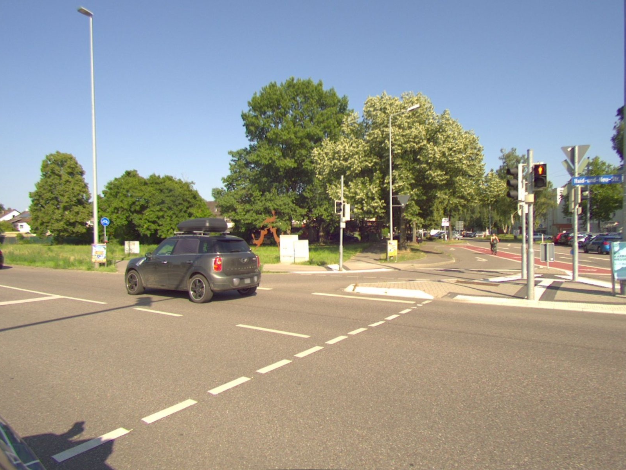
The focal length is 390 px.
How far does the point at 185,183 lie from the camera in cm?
6225

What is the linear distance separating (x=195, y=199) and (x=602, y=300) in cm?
5504

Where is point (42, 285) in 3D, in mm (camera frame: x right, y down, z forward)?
(-8611, 1550, 12334)

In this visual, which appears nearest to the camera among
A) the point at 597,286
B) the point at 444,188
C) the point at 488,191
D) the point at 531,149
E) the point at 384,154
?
the point at 531,149

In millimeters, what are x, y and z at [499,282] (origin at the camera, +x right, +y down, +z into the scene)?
(6087, 1497, 12794)

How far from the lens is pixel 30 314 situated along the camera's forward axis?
24.4 ft

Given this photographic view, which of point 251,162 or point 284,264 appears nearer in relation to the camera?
point 284,264

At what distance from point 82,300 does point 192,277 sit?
2834 mm

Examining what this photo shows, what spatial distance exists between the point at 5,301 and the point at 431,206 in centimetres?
3304

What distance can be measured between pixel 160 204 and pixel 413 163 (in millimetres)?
38124

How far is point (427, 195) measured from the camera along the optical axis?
3225 centimetres

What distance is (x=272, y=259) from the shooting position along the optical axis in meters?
8.74

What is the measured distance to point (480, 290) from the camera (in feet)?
35.6

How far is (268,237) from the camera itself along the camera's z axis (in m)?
9.36

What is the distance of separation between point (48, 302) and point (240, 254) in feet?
15.5

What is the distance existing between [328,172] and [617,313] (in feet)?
75.2

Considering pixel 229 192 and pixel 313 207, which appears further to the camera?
pixel 313 207

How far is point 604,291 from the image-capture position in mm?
9999

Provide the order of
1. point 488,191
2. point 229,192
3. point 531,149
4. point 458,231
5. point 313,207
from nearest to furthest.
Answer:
point 531,149 → point 488,191 → point 229,192 → point 313,207 → point 458,231

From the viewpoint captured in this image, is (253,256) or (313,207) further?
(313,207)

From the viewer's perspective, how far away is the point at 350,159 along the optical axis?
2678 cm

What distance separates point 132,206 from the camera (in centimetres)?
5182

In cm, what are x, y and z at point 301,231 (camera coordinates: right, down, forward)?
(-154, -40, 5060)
